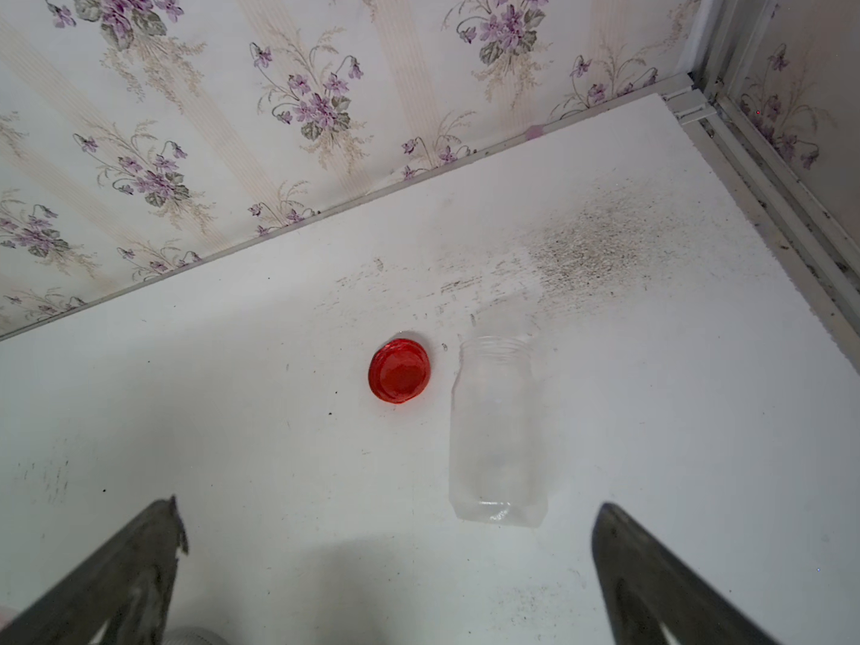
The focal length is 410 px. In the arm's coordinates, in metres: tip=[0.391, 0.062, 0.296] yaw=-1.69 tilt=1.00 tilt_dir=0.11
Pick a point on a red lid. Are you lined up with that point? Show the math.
Red lid: at (399, 368)
Going straight down, the gripper lands at: (503, 532)
Gap right in the image ≈ -0.086 m
Gap up in the image ≈ 0.141 m
Image right, in the arm's axes = (cos(yaw), sin(yaw)) = (cos(-1.69), sin(-1.69)) = (-0.119, -0.993)
Image up, in the arm's axes = (-sin(yaw), cos(yaw)) = (0.993, -0.119)
Move = gap right * image right + gap up * image up = -0.086 * (-0.119, -0.993) + 0.141 * (0.993, -0.119) = (0.150, 0.069) m
Target = tip + move = (0.391, 0.062) + (0.150, 0.069) = (0.541, 0.131) m
Length of the move = sqrt(0.150^2 + 0.069^2) = 0.165 m
Lined up (within 0.02 m)? 0.165 >= 0.02, so no
